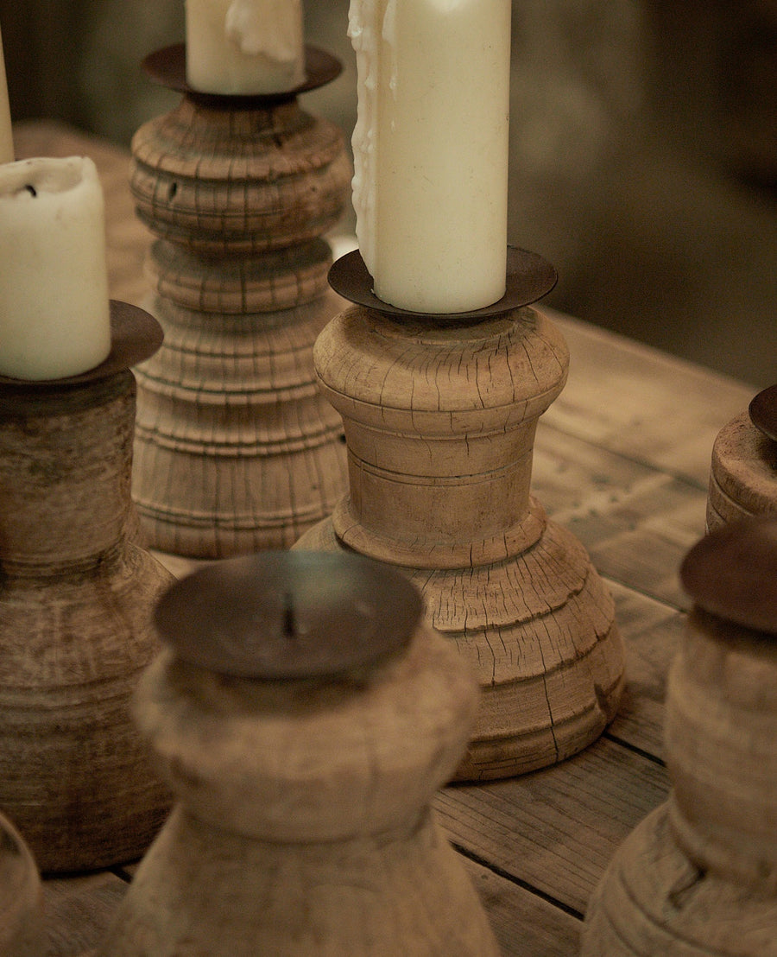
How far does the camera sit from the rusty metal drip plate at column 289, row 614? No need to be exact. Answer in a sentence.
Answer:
Its depth is about 32 inches.
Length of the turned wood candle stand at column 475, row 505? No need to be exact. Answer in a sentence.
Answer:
It measures roughly 10 inches.
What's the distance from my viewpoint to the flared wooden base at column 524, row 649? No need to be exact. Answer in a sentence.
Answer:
The flared wooden base at column 524, row 649 sits about 40 inches away.
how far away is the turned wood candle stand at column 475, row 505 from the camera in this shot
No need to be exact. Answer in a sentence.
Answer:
The turned wood candle stand at column 475, row 505 sits about 40 inches away.
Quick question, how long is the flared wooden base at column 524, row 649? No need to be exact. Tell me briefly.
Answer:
close to 6 inches
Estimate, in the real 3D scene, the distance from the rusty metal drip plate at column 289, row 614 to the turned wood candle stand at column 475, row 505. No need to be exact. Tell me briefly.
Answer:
Looks like 9 inches.
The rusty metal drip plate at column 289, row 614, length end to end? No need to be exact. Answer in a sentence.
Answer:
It's about 4 inches long.
